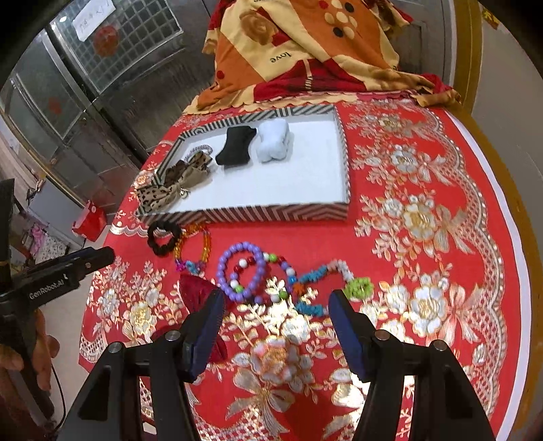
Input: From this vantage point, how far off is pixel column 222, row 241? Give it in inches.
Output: 10.7 inches.
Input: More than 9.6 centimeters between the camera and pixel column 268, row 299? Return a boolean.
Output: True
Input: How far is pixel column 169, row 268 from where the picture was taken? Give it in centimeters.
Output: 27.4 centimeters.
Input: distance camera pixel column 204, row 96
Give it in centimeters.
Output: 50.1 centimeters.
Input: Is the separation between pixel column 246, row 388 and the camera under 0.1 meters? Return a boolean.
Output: False
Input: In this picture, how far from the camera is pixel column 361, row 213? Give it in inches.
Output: 9.4 inches.
